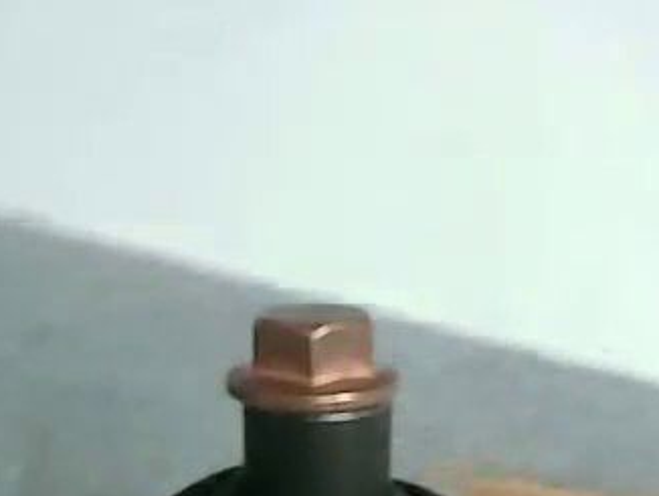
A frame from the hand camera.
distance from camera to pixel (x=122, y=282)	449 millimeters
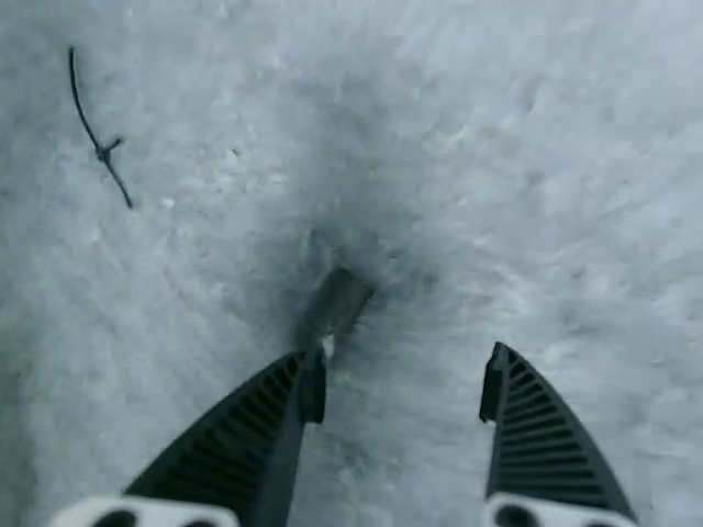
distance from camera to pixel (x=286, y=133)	226 millimeters
